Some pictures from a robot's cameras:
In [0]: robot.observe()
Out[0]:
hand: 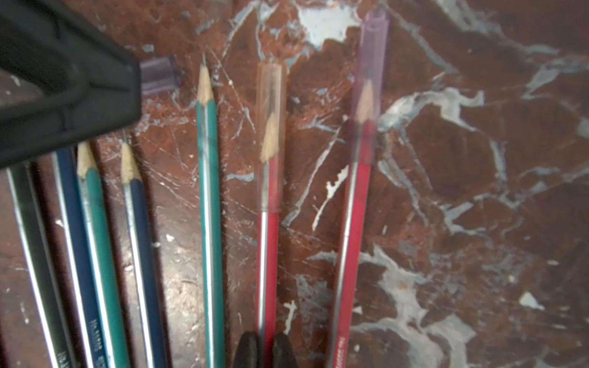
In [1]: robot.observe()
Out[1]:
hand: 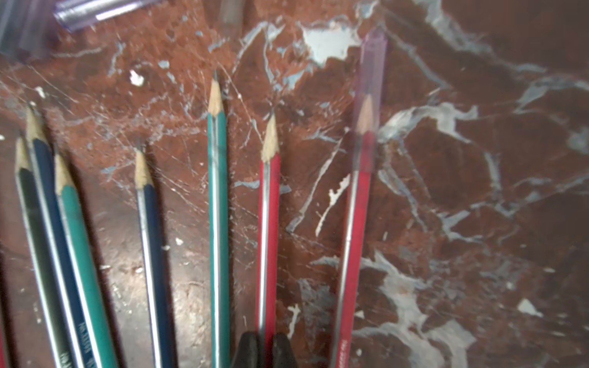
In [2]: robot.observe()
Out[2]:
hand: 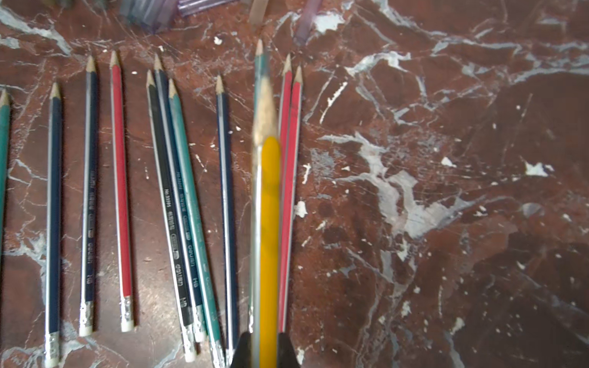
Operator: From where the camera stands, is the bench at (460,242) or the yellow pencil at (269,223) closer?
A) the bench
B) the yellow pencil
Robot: B)
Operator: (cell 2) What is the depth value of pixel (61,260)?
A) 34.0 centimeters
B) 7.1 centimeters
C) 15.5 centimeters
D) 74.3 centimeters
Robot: C)
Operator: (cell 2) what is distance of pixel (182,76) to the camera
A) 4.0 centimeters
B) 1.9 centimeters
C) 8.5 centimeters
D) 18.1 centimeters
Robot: D)
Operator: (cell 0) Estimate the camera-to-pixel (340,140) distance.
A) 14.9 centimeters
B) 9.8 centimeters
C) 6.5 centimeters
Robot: B)
